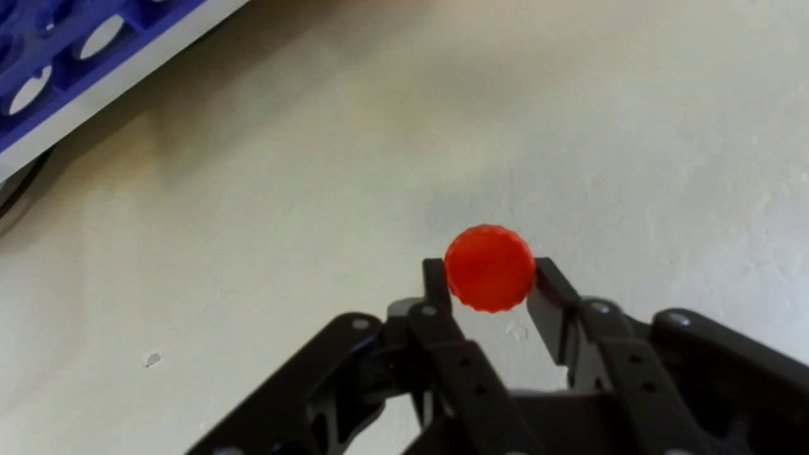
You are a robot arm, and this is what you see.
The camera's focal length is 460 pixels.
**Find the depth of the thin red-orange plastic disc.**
By my estimate, the thin red-orange plastic disc is 15.5 cm from the camera.

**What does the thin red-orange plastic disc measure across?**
A gripper closing on the thin red-orange plastic disc needs an opening of about 3.0 cm.

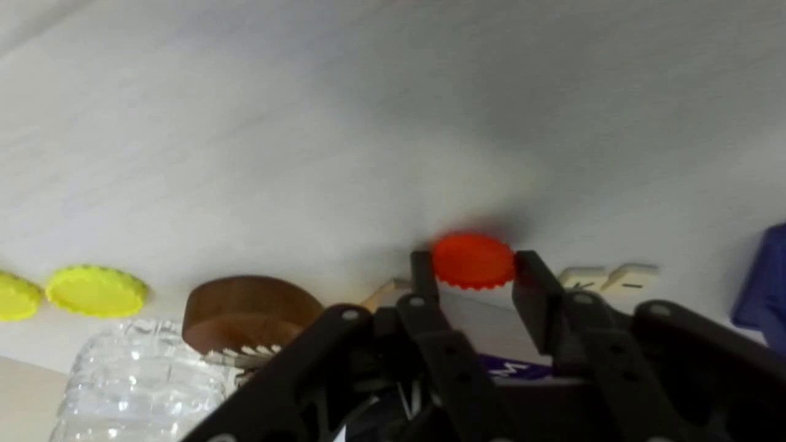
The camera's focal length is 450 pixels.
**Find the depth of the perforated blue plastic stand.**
By my estimate, the perforated blue plastic stand is 21.4 cm from the camera.

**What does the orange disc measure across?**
A gripper closing on the orange disc needs an opening of about 2.0 cm.

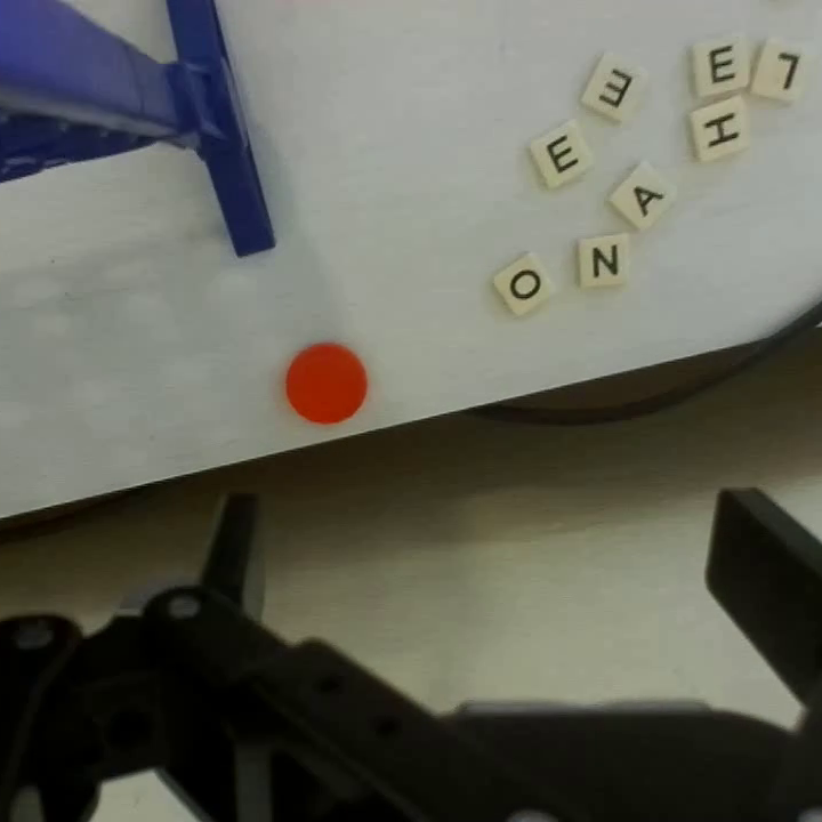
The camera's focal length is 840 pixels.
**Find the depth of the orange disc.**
By my estimate, the orange disc is 32.7 cm from the camera.

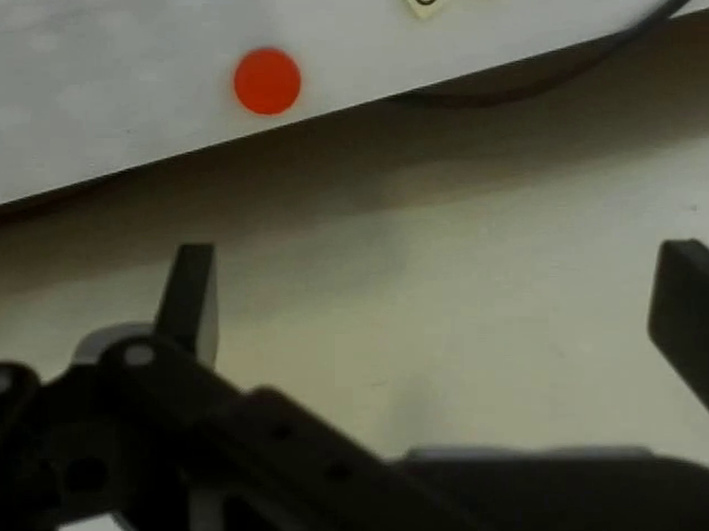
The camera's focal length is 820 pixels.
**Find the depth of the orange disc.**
By my estimate, the orange disc is 38.8 cm from the camera.

